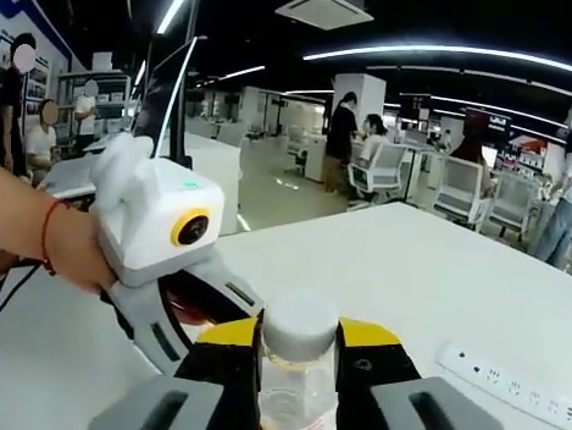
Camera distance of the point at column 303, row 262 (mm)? around 478 mm
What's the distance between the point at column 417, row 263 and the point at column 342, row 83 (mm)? around 4903 mm
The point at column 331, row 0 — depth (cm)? around 212.1 cm
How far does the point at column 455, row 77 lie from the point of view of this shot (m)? around 3.895 m
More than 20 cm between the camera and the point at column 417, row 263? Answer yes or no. yes
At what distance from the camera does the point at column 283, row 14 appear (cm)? around 265.9 cm
